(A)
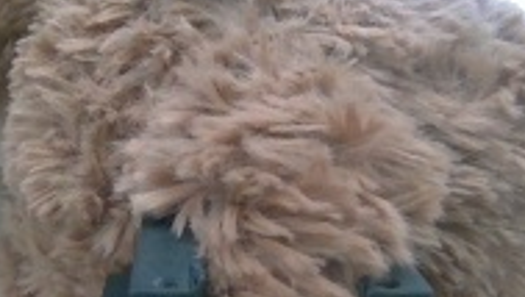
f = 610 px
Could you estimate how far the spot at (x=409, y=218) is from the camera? Approximately 89 millimetres.
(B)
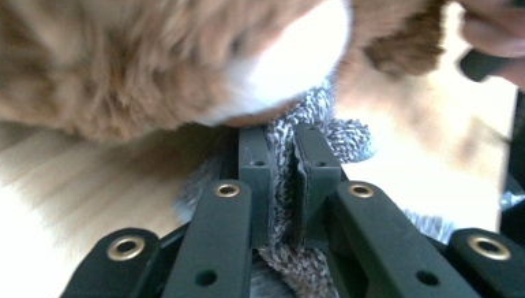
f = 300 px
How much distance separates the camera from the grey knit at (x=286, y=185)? Approximately 98 millimetres.
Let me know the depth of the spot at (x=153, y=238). Approximately 64 millimetres.
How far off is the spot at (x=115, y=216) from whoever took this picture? Approximately 110 millimetres.
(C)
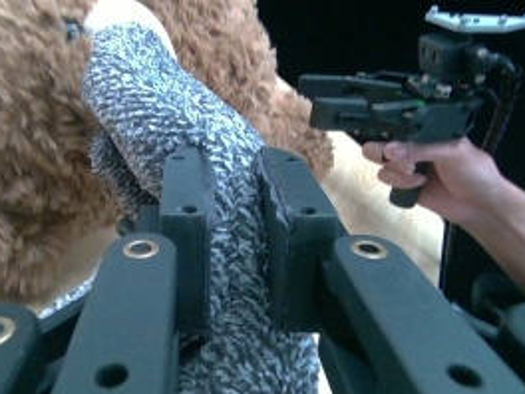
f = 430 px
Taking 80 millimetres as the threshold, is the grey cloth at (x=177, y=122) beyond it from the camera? Yes.
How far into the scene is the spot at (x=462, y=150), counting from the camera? Approximately 356 millimetres.
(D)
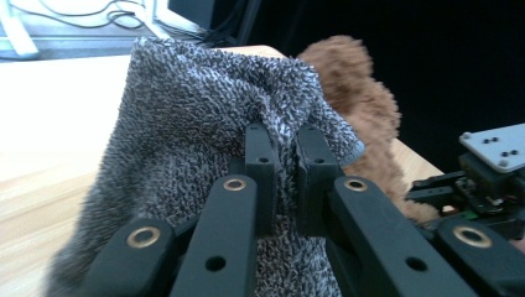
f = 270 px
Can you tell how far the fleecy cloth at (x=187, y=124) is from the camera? Approximately 120 millimetres.
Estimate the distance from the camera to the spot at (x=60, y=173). Approximately 230 millimetres.
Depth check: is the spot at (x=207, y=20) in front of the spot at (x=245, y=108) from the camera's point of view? No.
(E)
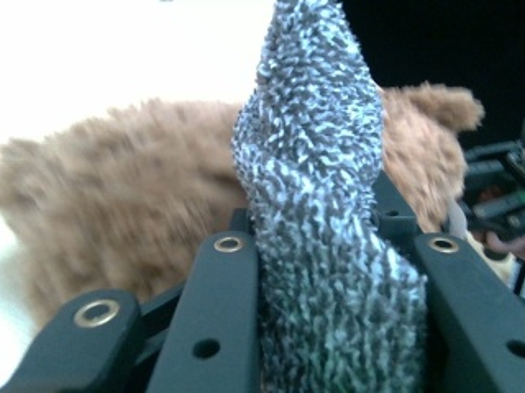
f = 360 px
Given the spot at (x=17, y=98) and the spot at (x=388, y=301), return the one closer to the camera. The spot at (x=388, y=301).
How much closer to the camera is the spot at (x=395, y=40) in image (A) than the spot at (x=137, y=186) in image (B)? 23 millimetres.
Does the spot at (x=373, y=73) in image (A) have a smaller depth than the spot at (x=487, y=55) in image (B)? Yes.
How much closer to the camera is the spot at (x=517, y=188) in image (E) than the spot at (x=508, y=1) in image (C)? 874 millimetres.
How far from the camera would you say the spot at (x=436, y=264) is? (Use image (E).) Approximately 68 millimetres.
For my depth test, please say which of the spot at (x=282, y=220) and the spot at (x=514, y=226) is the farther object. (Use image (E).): The spot at (x=514, y=226).
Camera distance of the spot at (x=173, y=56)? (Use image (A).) Approximately 95 millimetres.
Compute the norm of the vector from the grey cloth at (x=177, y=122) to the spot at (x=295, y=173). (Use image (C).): Approximately 32 millimetres.
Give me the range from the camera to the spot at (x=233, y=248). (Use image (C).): Approximately 96 millimetres.
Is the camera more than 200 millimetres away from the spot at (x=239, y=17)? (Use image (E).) Yes.
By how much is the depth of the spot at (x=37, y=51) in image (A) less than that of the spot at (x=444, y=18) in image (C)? 232 millimetres.
